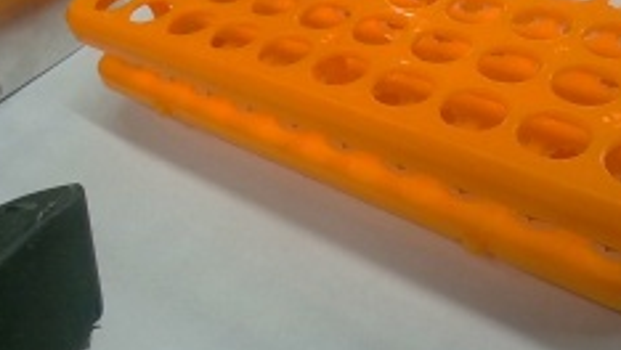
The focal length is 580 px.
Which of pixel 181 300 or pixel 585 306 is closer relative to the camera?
pixel 585 306

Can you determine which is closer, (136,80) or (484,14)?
(484,14)

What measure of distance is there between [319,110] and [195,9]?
7.9 cm

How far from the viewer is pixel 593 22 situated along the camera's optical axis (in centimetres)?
17.4

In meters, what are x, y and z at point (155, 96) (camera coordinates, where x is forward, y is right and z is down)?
(0.233, -0.061, -0.031)

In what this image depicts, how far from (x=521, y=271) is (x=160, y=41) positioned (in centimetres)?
14.6

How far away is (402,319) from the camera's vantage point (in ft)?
0.56

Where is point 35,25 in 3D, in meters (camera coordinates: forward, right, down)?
(0.290, -0.134, -0.073)

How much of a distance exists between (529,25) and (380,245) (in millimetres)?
86

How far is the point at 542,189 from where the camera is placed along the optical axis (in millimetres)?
138

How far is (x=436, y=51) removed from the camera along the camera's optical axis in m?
0.18

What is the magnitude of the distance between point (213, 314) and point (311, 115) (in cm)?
7.1

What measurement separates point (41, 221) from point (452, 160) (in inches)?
4.09

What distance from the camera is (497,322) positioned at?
165 mm

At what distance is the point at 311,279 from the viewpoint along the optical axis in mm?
187

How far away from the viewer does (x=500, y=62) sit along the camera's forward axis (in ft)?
0.57

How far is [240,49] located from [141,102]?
6.7 centimetres

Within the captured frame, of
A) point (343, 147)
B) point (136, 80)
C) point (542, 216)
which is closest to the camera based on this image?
point (542, 216)

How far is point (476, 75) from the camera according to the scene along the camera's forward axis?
0.547 feet

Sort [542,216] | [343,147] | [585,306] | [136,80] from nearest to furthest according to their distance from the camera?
1. [542,216]
2. [585,306]
3. [343,147]
4. [136,80]

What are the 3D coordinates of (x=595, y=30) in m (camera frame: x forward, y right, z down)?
(0.174, 0.087, -0.044)

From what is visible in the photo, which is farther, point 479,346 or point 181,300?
point 181,300

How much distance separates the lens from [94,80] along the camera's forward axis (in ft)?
0.95
